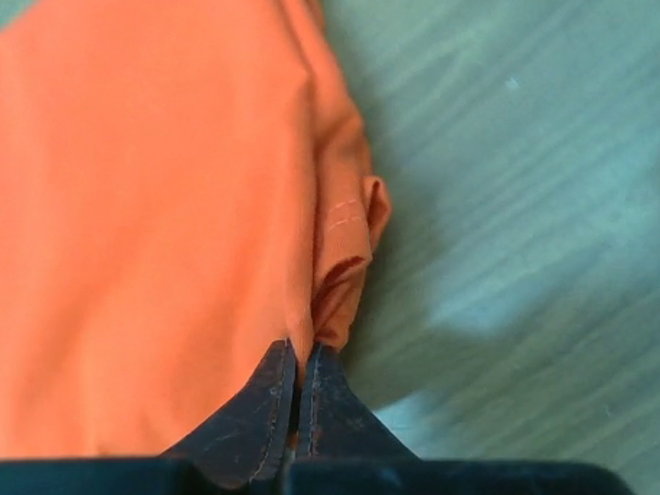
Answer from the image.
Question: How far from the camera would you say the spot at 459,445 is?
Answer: 16.8 cm

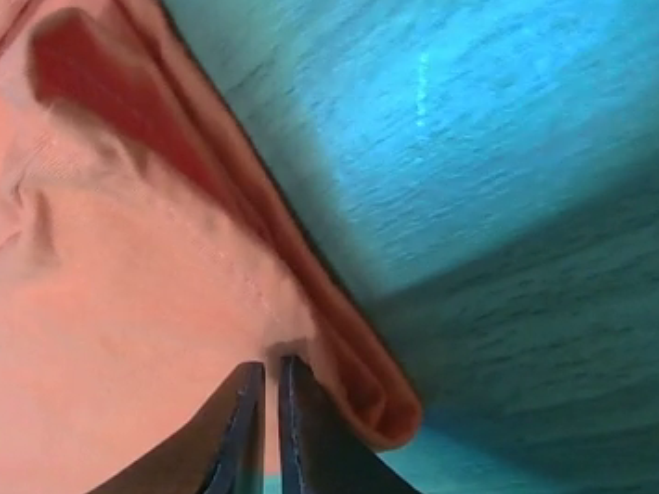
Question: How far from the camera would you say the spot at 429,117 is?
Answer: 10.8 cm

